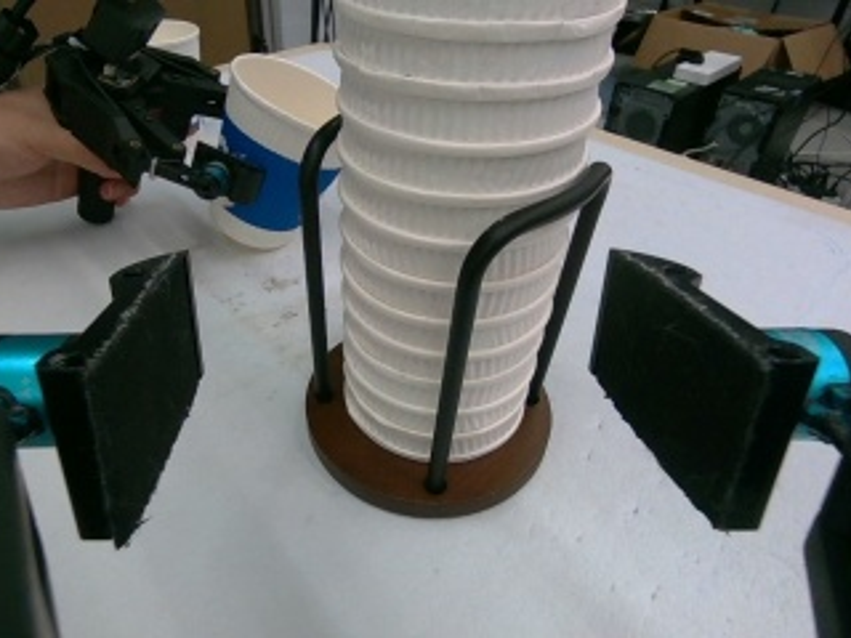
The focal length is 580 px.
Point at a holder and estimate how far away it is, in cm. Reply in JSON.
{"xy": [410, 487], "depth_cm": 21.9}
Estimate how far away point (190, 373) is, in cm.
10.7
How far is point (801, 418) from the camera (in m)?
0.080
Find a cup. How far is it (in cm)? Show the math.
Pixel: (261, 219)
Endpoints: (261, 248), (286, 61)
Size in the image = √((286 − 261)² + (248 − 61)²) = 189 px
True size ≈ 11.1 cm
Depth = focal length × true size ÷ size in the image = 580 × 11.1 ÷ 189 = 34.1 cm
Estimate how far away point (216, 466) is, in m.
0.241
